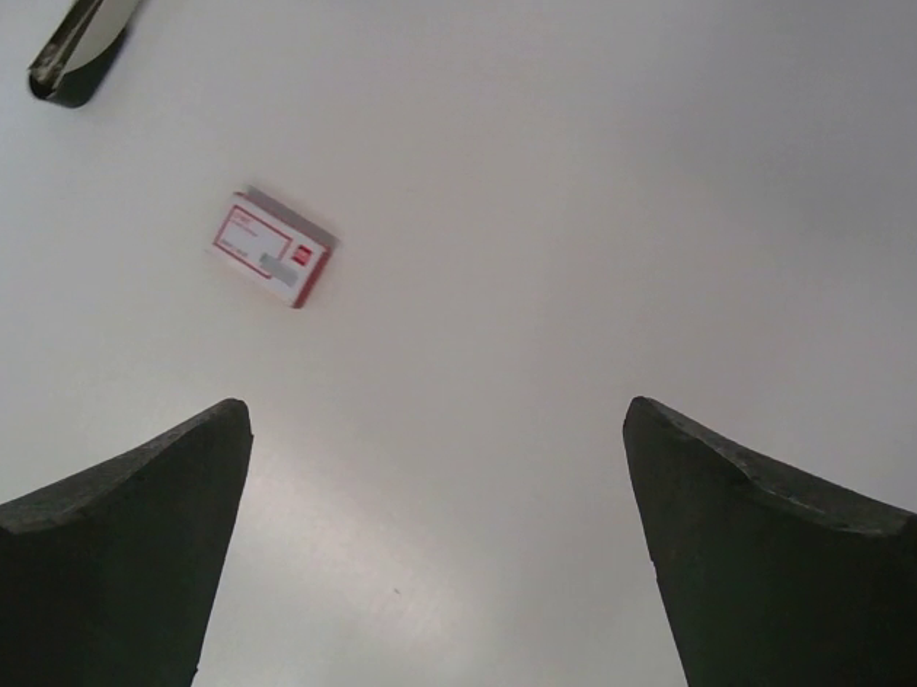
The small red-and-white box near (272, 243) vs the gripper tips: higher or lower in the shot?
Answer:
higher
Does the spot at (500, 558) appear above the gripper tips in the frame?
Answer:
no
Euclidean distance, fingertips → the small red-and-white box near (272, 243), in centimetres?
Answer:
around 23.8 cm
